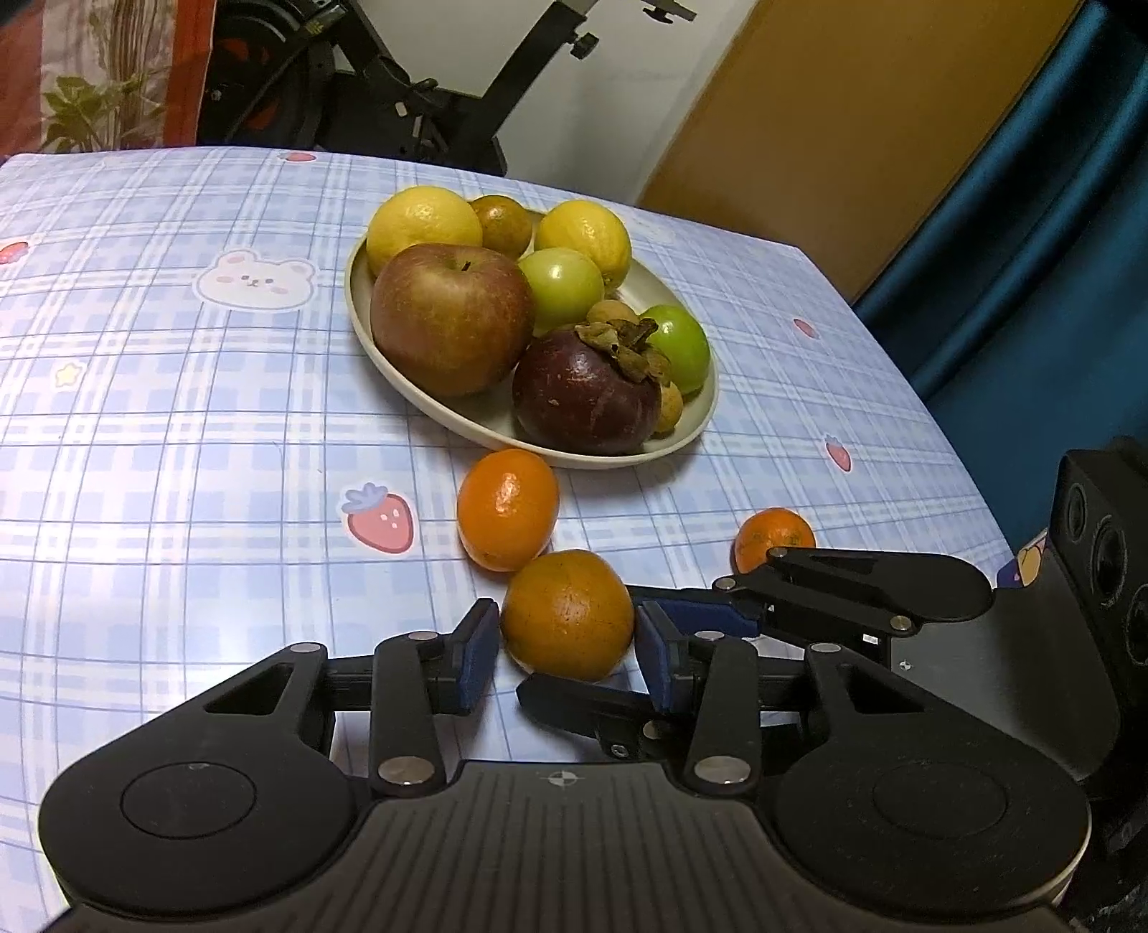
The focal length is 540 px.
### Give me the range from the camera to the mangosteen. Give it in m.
approx. 0.188 meters

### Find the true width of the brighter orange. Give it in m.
approx. 0.034 meters

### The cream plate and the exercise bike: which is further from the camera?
the exercise bike

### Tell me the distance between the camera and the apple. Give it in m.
approx. 0.175 meters

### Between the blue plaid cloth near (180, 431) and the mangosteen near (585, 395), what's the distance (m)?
approx. 0.155 meters

